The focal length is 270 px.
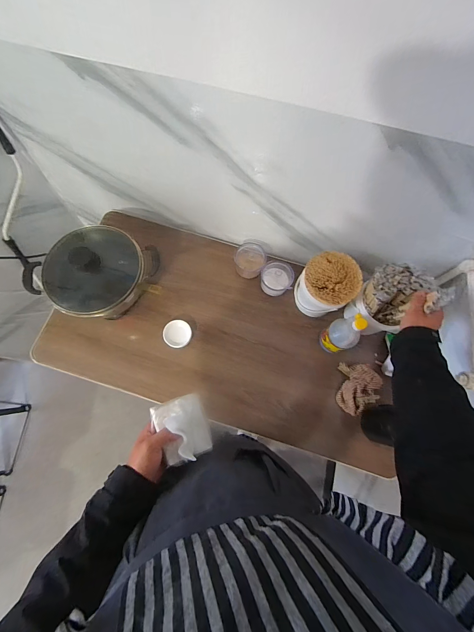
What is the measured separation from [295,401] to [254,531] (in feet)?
1.967

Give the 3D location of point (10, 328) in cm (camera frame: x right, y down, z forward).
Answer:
(-82.5, 4.4, 99.9)

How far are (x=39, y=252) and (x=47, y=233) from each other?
0.079m

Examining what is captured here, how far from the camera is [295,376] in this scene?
34.19 inches

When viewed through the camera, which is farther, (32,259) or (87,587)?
(32,259)

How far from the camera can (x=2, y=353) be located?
100.6 cm

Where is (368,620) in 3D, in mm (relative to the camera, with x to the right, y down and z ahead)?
(87, 203, 183)

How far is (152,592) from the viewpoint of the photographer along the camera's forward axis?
0.249 metres

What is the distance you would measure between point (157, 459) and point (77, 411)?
51.00 inches

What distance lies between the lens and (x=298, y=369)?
87.6cm

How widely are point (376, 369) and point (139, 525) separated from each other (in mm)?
793

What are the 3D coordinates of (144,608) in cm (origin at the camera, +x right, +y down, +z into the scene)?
(-7.9, 24.9, 23.4)

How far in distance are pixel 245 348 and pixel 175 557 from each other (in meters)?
0.649

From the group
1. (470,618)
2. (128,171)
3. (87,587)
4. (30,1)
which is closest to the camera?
(470,618)

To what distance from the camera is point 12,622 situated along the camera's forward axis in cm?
30.4

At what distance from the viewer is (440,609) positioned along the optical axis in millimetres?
180

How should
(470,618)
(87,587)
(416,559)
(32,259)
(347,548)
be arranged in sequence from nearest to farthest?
(470,618), (416,559), (347,548), (87,587), (32,259)

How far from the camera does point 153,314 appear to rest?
910 mm

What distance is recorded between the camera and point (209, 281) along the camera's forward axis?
38.29 inches

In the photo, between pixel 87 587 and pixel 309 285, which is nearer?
pixel 87 587

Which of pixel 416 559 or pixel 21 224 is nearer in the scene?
pixel 416 559

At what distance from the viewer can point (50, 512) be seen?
136.3cm

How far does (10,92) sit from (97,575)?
106.3 centimetres
